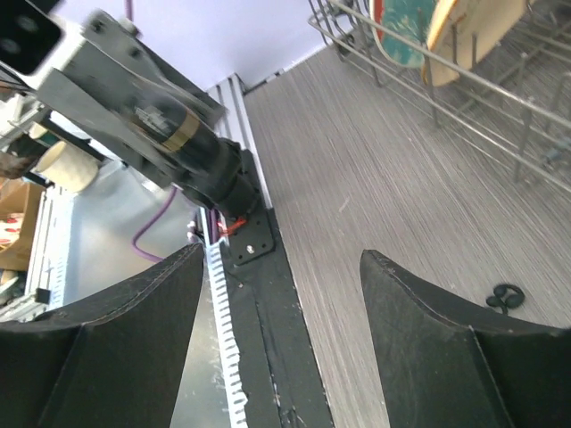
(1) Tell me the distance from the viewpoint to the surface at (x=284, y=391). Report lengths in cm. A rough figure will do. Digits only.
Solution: 41
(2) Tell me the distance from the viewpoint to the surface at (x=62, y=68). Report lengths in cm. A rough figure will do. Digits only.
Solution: 23
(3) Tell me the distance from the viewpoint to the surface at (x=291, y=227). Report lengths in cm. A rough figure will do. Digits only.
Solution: 50
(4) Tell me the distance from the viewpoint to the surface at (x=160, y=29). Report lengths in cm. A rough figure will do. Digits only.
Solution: 60
